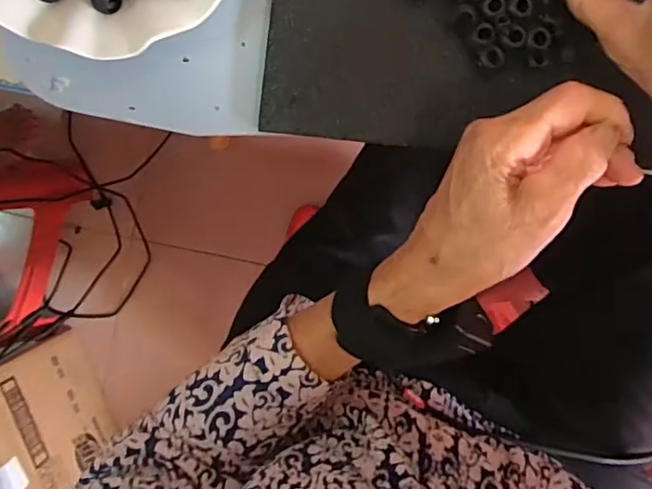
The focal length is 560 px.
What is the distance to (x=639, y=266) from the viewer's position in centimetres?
44.2

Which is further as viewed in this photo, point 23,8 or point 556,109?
point 23,8

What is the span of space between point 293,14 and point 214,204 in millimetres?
837

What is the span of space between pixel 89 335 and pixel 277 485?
2.596 ft

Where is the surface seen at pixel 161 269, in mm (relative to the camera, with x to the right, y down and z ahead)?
(-313, 41, 1081)

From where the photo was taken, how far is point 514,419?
1.471 feet

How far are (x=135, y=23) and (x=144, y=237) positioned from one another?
76.4 cm

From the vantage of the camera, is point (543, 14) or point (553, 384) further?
point (553, 384)

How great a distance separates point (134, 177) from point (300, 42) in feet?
2.411

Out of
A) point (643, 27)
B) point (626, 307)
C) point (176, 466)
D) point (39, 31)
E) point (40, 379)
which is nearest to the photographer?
point (643, 27)

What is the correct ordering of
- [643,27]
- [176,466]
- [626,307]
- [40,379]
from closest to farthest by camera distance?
[643,27], [176,466], [626,307], [40,379]

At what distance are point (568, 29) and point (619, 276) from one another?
0.755ft

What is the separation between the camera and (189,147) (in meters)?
1.026

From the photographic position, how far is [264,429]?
33.6 cm

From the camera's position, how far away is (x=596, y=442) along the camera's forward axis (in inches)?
17.62

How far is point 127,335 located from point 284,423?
803mm

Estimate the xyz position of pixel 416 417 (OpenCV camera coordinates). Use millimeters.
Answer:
(60, 111, 392)

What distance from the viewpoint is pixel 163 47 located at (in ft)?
1.005

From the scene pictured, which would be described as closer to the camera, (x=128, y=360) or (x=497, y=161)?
(x=497, y=161)

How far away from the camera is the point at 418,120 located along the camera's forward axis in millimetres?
311

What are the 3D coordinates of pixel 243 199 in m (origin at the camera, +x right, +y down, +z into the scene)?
(-0.170, -0.099, 1.148)

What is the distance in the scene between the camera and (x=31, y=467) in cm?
80.4

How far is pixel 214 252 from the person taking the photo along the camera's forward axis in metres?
1.147
